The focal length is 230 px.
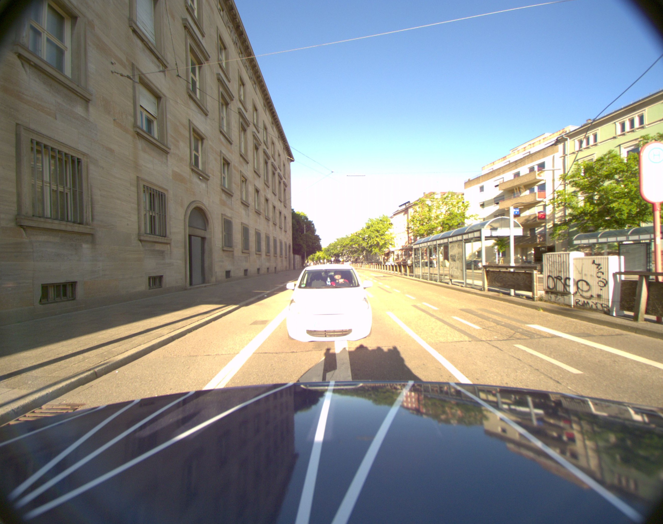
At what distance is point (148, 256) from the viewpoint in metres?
9.37

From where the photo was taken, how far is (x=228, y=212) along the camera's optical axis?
16417mm

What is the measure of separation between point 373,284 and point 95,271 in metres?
13.5

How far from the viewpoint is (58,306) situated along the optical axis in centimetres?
632

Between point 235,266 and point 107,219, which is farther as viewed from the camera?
point 235,266

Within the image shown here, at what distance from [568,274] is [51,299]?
13732 millimetres

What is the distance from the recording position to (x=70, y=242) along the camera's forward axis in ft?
21.7

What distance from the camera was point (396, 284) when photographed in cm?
1545

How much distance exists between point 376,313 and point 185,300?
25.8ft

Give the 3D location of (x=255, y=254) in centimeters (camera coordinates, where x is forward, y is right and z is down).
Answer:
(2211, -731, -98)

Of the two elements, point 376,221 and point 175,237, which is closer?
point 175,237

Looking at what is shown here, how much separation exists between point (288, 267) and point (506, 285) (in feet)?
106

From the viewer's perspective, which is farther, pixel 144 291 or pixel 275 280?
pixel 275 280

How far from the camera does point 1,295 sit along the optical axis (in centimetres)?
520

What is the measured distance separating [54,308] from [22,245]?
175cm

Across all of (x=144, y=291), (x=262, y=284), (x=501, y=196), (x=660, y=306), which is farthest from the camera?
(x=501, y=196)

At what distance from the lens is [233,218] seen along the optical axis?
17416 mm

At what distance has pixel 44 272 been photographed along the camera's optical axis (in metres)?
5.99

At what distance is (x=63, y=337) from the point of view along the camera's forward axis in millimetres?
5034

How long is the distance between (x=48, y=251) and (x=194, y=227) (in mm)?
7000

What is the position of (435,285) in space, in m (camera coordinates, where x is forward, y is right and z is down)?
(13.01, 5.72, 1.17)

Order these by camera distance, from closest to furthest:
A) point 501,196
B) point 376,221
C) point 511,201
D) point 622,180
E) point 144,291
point 144,291
point 622,180
point 511,201
point 501,196
point 376,221

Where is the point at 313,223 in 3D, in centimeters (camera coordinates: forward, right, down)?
(6172, -509, -1080)
